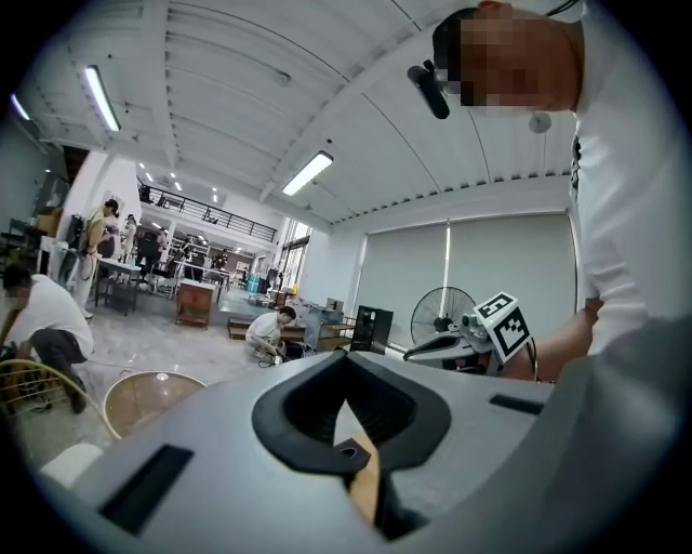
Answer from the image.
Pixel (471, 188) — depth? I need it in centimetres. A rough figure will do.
185 centimetres
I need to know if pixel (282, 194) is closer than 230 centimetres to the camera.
no
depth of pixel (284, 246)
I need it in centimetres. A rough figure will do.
529 centimetres
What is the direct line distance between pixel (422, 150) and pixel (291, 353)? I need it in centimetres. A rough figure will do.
334 centimetres
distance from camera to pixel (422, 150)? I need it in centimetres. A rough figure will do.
156 centimetres
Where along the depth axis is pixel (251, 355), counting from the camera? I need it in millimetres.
2052 millimetres
